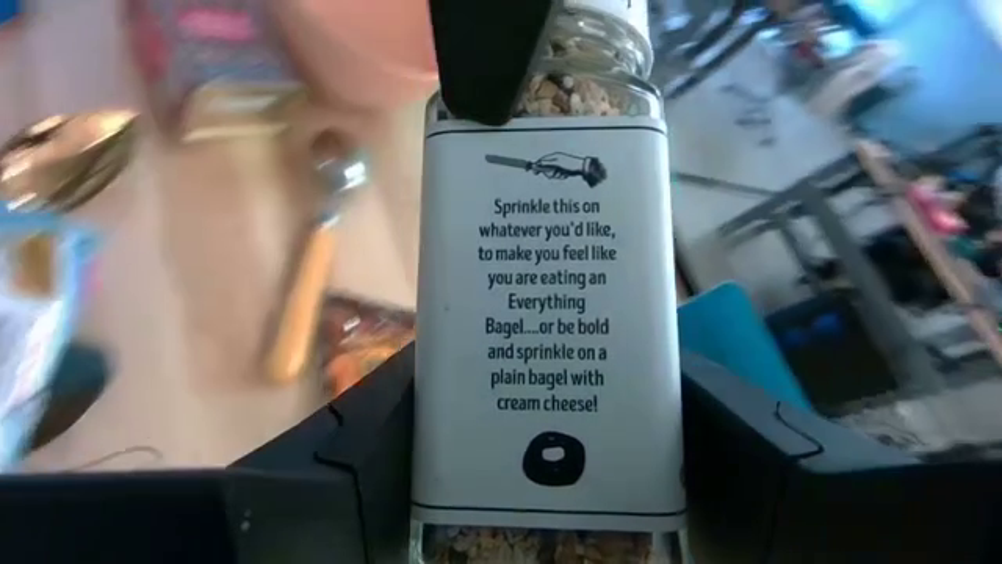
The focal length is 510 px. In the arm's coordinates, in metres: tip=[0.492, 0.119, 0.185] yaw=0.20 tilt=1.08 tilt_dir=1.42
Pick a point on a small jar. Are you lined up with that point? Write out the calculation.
Small jar: at (589, 75)
Spot straight below the gripper: (548, 365)
Gap right in the image ≈ -0.021 m (measured in the arm's xy plane; from this camera angle, the point appears right of the landing spot)
Gap up in the image ≈ 0.034 m
Image right, in the arm's axes = (cos(yaw), sin(yaw)) = (cos(0.20), sin(0.20)) = (0.980, 0.199)
Image up, in the arm's axes = (-sin(yaw), cos(yaw)) = (-0.199, 0.980)
Move = gap right × image right + gap up × image up = -0.021 × (0.980, 0.199) + 0.034 × (-0.199, 0.980) = (-0.027, 0.029) m
Target = tip + move = (0.492, 0.119) + (-0.027, 0.029) = (0.465, 0.148) m
Distance to move = √((-0.027)² + 0.029²) = 0.040 m
Lined up (within 0.02 m)? 0.040 ≥ 0.02, so no
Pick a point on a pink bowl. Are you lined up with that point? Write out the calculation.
Pink bowl: at (367, 79)
Spot straight below the gripper: (548, 365)
Gap right in the image ≈ -0.031 m
Gap up in the image ≈ 0.249 m
Image right, in the arm's axes = (cos(yaw), sin(yaw)) = (cos(0.20), sin(0.20)) = (0.980, 0.199)
Image up, in the arm's axes = (-sin(yaw), cos(yaw)) = (-0.199, 0.980)
Move = gap right × image right + gap up × image up = -0.031 × (0.980, 0.199) + 0.249 × (-0.199, 0.980) = (-0.080, 0.238) m
Target = tip + move = (0.492, 0.119) + (-0.080, 0.238) = (0.412, 0.357) m
Distance to move = √((-0.080)² + 0.238²) = 0.251 m
Lined up (within 0.02 m)? 0.251 ≥ 0.02, so no
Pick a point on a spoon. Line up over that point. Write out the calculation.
Spoon: at (342, 169)
Spot straight below the gripper: (548, 365)
Gap right in the image ≈ -0.024 m
Gap up in the image ≈ 0.215 m
Image right, in the arm's axes = (cos(yaw), sin(yaw)) = (cos(0.20), sin(0.20)) = (0.980, 0.199)
Image up, in the arm's axes = (-sin(yaw), cos(yaw)) = (-0.199, 0.980)
Move = gap right × image right + gap up × image up = -0.024 × (0.980, 0.199) + 0.215 × (-0.199, 0.980) = (-0.066, 0.206) m
Target = tip + move = (0.492, 0.119) + (-0.066, 0.206) = (0.426, 0.325) m
Distance to move = √((-0.066)² + 0.206²) = 0.216 m
Already lined up (within 0.02 m)? 0.216 ≥ 0.02, so no
